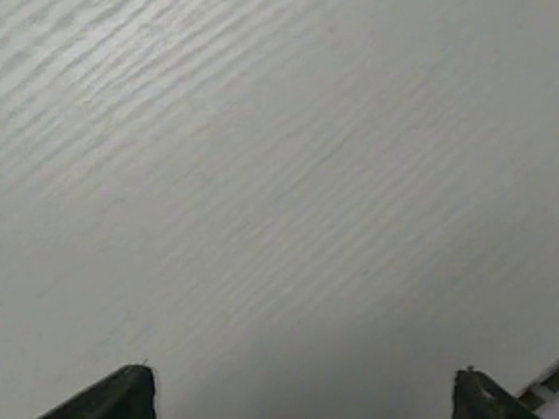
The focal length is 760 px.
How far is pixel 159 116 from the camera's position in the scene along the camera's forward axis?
0.218 meters

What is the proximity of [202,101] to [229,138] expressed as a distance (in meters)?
0.012

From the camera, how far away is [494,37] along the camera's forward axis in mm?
219

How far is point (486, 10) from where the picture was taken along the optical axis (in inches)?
8.61

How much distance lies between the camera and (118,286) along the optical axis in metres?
0.220

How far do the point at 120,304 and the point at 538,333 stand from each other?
12.5cm

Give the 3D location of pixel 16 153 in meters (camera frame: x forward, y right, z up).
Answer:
(0.217, -0.072, 0.015)

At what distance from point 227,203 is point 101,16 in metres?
0.061

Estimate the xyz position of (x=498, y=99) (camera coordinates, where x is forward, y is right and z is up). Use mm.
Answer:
(220, 63, 31)

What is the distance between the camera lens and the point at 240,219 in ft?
0.721

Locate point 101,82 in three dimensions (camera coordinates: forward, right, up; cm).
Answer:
(21.7, -4.8, 3.4)

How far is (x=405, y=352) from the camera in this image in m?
0.223

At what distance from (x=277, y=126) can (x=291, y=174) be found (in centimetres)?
1.4

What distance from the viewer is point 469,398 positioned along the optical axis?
0.412 feet

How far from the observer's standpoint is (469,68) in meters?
0.219

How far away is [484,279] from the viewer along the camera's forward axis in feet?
0.730

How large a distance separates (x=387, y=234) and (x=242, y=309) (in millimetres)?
48
